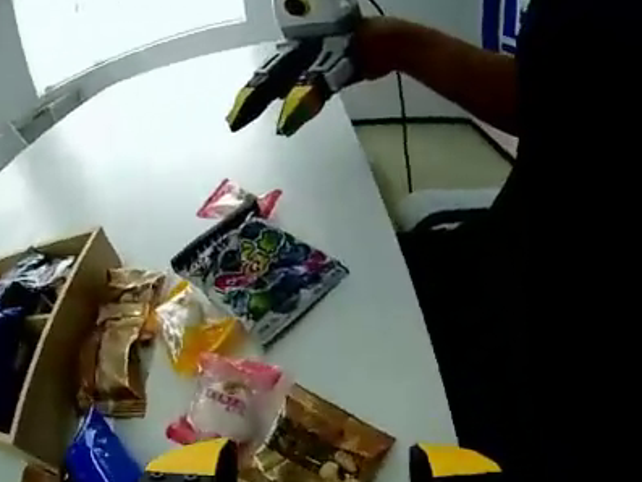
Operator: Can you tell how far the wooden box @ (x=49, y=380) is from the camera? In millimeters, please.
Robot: 160
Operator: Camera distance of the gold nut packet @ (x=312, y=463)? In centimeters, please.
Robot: 14.0
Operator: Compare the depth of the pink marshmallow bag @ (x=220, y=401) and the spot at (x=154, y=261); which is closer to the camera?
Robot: pink marshmallow bag @ (x=220, y=401)
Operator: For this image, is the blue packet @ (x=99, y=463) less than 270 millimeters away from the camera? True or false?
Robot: true
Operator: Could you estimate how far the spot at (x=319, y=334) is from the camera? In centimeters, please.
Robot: 21.3
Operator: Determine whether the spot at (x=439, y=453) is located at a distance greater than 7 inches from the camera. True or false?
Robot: false
